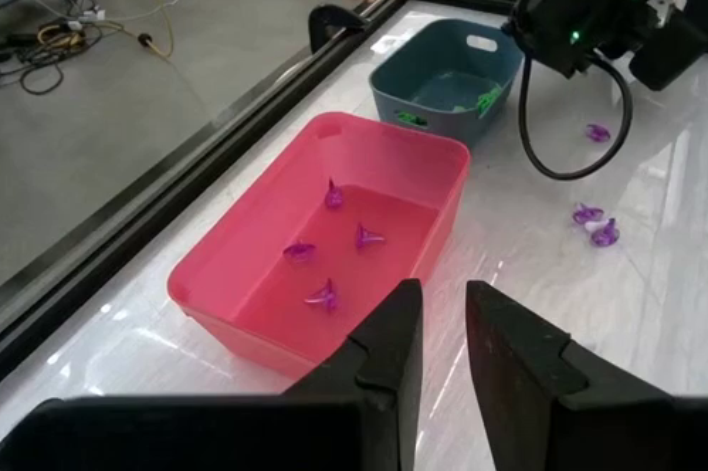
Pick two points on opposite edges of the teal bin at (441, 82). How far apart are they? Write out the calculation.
Actual size: about 11.6 cm
Edges: (386, 59), (508, 94)
Size in pixels = sqrt((508 - 386)^2 + (94 - 59)^2) = 127 px
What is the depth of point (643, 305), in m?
0.309
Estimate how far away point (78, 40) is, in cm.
234.1
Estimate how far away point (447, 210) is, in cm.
29.7
